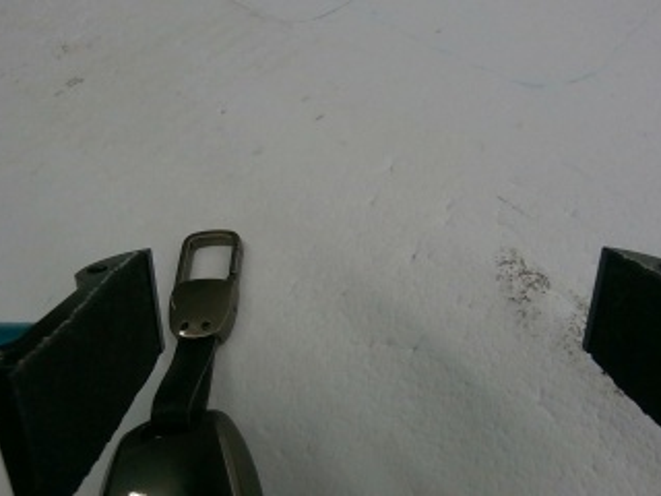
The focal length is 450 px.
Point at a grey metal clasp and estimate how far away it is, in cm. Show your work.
Location: (203, 300)
Edge pixels: (176, 282), (237, 287)
Apparent size = sqrt((237 - 176)**2 + (287 - 282)**2) = 61 px
Real size ~ 2.1 cm
Depth = focal length * real size / apparent size = 450 * 2.1 / 61 = 15.5 cm
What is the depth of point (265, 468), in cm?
12.2
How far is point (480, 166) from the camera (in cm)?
17.9
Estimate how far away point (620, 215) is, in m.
0.163
